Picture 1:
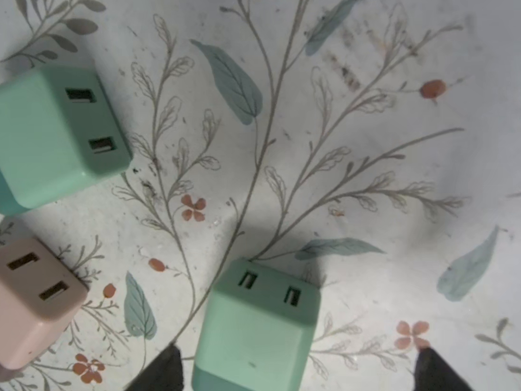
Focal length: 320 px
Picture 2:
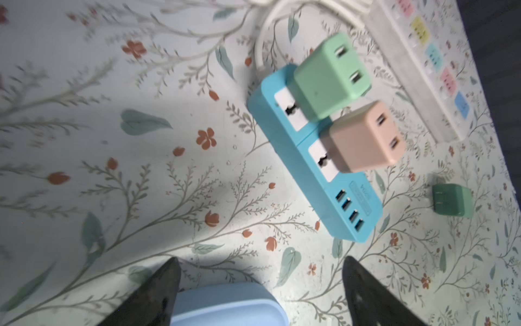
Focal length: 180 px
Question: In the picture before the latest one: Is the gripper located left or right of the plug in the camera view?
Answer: right

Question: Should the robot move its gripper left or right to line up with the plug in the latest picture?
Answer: right

